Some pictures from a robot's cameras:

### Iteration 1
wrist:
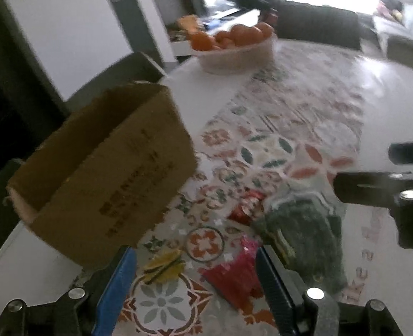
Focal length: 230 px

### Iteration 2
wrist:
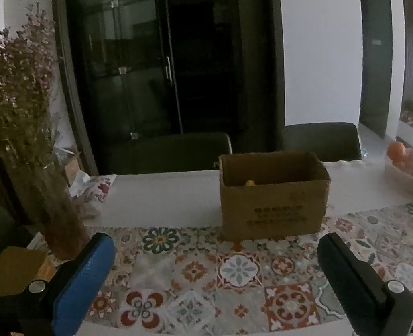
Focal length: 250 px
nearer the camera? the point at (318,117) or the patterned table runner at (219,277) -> The patterned table runner at (219,277).
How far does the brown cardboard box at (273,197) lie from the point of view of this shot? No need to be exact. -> About 482 millimeters.
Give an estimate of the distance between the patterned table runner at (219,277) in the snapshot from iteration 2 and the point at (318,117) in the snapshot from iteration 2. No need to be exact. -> About 1455 millimeters.
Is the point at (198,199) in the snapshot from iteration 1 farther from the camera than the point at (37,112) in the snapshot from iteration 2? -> No.
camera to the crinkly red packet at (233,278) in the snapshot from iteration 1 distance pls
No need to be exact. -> About 216 millimeters.
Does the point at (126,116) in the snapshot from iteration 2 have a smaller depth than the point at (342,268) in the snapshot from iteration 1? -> No.
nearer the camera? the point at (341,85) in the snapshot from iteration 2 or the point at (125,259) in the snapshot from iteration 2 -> The point at (125,259) in the snapshot from iteration 2.
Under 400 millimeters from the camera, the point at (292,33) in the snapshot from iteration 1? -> No.
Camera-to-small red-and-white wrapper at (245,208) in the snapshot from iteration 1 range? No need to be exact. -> About 278 millimeters.
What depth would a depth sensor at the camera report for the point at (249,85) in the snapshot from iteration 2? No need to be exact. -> About 1691 millimeters.
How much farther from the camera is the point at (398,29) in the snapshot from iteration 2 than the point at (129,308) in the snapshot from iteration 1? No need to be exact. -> 1602 millimeters.
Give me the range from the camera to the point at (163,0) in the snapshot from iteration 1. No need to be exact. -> About 2217 millimeters.
